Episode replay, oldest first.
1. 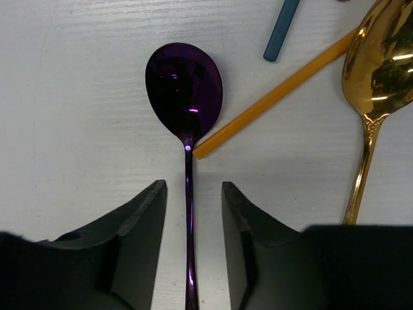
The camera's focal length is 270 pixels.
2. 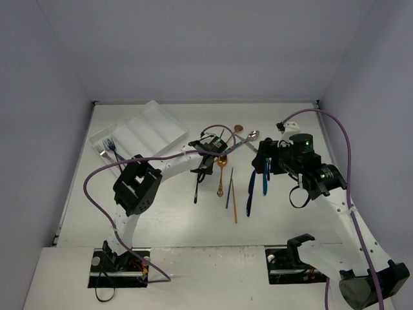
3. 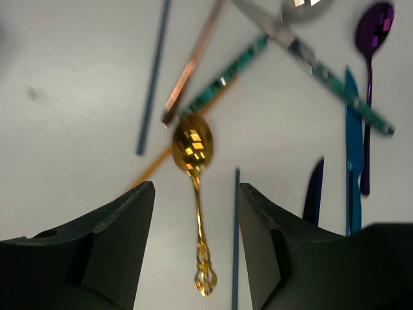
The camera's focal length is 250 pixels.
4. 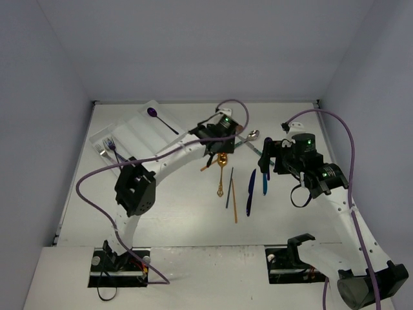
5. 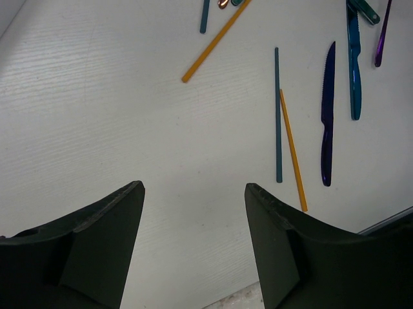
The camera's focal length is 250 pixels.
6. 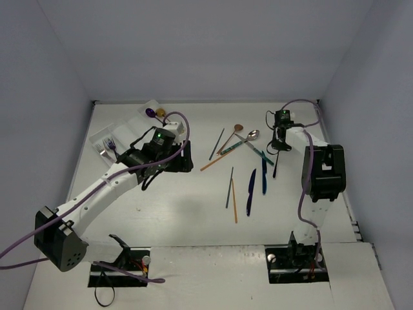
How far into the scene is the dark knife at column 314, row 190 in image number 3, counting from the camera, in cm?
28.3 centimetres.

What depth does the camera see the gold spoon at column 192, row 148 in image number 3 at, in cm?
23.6 centimetres.

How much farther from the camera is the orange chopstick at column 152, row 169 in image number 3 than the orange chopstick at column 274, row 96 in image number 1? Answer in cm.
12.1 centimetres.

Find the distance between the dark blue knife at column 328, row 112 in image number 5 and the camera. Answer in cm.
37.2 centimetres.

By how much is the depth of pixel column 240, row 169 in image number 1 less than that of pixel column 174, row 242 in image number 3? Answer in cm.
11.5 centimetres.

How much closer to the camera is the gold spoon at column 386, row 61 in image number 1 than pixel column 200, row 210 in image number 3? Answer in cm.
16.2 centimetres.

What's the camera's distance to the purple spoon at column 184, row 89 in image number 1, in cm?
13.1 centimetres.

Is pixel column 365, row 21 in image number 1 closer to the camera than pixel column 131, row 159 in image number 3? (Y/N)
Y.

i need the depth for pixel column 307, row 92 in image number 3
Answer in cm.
26.8 centimetres.

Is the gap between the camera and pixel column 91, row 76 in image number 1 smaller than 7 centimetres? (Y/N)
N.

